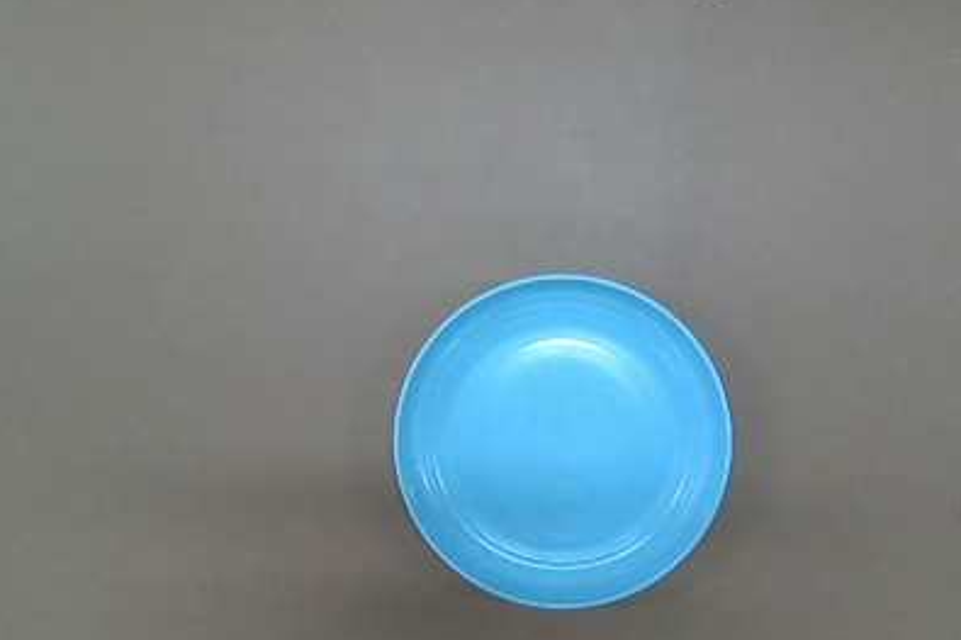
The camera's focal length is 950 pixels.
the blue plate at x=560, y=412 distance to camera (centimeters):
56.7
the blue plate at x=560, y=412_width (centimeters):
19.5
